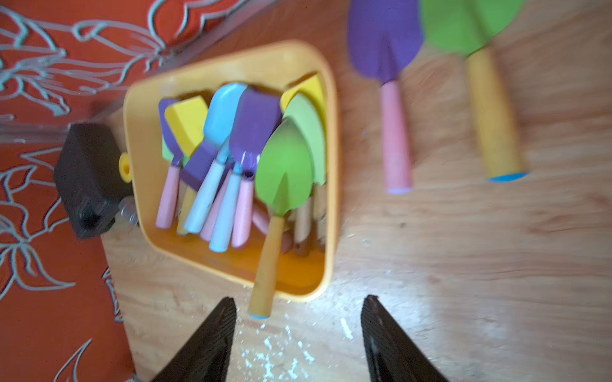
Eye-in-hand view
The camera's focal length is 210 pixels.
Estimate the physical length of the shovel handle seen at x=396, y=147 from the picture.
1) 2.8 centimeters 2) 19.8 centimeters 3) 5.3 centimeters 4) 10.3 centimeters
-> 4
